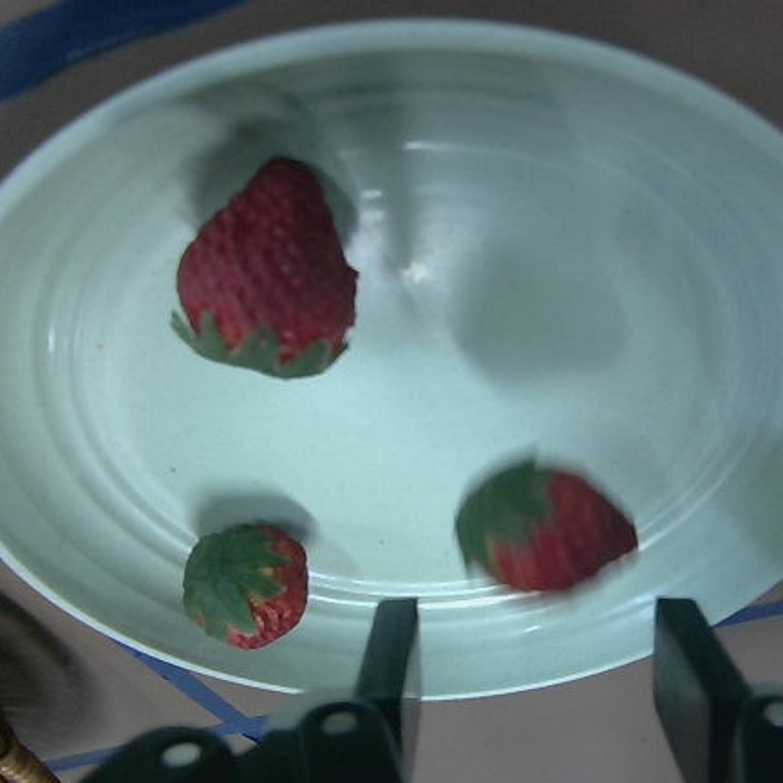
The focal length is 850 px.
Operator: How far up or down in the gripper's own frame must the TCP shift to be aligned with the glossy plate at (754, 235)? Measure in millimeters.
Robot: Up 74 millimeters
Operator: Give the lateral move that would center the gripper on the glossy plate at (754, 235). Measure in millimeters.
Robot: Right 39 millimeters
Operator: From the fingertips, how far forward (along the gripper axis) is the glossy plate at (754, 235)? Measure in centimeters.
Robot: Approximately 1.1 centimeters
